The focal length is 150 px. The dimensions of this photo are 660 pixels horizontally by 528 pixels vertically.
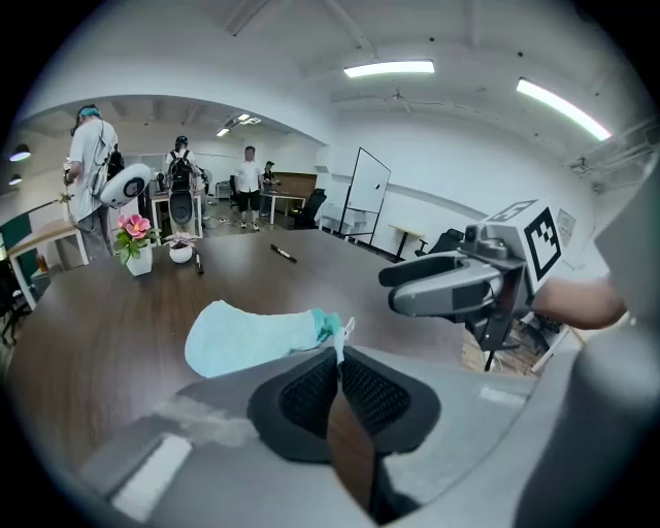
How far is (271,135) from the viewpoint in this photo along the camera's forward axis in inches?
145.42

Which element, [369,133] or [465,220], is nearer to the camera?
[465,220]

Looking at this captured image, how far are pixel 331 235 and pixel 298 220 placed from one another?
9.451 feet

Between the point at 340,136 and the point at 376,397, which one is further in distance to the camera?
the point at 340,136

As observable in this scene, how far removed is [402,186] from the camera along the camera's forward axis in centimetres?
245.8

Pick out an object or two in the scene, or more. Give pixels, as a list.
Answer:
- pouch [248, 336]

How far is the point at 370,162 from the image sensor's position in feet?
6.524

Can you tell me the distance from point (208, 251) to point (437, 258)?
0.571m

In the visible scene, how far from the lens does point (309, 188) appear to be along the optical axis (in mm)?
3616

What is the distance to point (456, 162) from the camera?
6.067ft

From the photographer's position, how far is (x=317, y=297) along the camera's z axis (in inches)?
13.27

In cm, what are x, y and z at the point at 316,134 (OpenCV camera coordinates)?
(-38.2, -269.8, 252.6)

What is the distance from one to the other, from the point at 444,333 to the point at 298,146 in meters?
4.736

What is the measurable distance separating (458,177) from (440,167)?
1.099 ft

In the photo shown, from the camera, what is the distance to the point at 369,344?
0.249 meters

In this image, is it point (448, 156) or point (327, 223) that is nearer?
point (448, 156)

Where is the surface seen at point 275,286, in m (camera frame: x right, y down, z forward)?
(-0.135, 0.038, 0.340)

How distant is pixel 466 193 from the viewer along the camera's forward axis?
190.4cm
